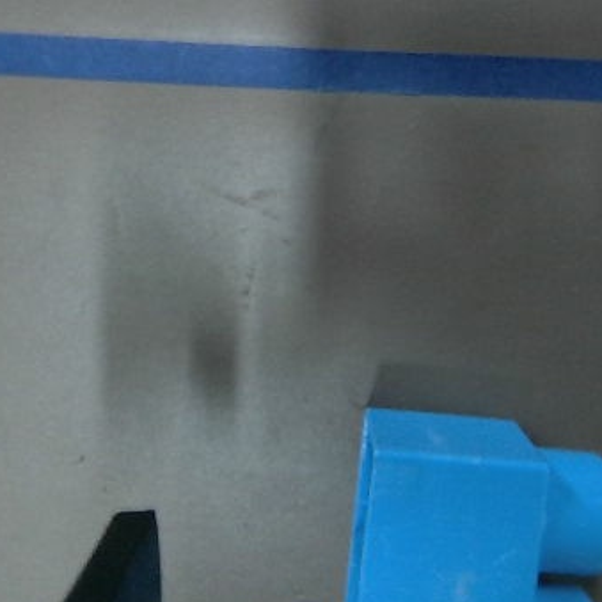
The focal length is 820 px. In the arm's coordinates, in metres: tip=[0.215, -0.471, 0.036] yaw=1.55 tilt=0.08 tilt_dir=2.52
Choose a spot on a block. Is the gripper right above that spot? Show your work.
Block: pixel (473, 535)
Spot straight below the gripper: (410, 500)
Offset right in the picture ≈ 0.013 m
Offset up in the picture ≈ -0.009 m
Picture right, in the arm's axes = (cos(yaw), sin(yaw)) = (cos(1.55), sin(1.55)) = (0.021, 1.000)
Picture up, in the arm's axes = (-sin(yaw), cos(yaw)) = (-1.000, 0.021)
Move = offset right × picture right + offset up × picture up = 0.013 × (0.021, 1.000) + (-0.009) × (-1.000, 0.021) = (0.009, 0.013) m
New position = tip + move = (0.215, -0.471) + (0.009, 0.013) = (0.224, -0.458) m
Distance to move = √(0.009² + 0.013²) = 0.016 m
Lined up (within 0.02 m)? 0.016 < 0.02, so yes
